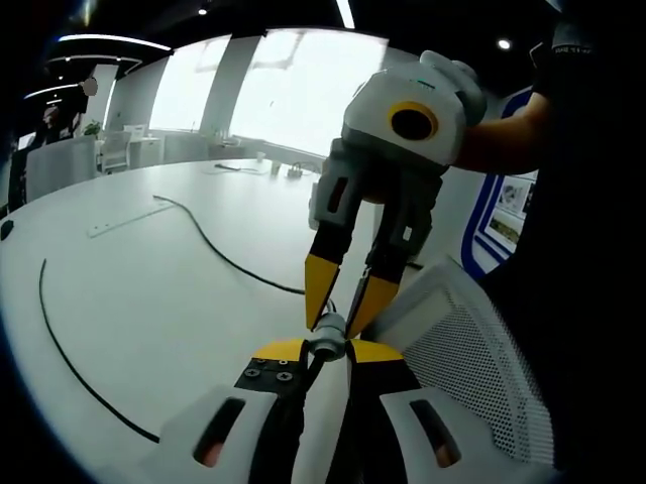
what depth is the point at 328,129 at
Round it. ~230 centimetres
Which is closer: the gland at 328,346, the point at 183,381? the gland at 328,346
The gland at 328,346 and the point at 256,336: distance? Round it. ~19 centimetres
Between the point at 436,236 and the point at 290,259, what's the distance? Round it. ~227 centimetres
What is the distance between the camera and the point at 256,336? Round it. ~25 centimetres
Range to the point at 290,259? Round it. ~46 centimetres
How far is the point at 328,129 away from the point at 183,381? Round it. ~263 centimetres
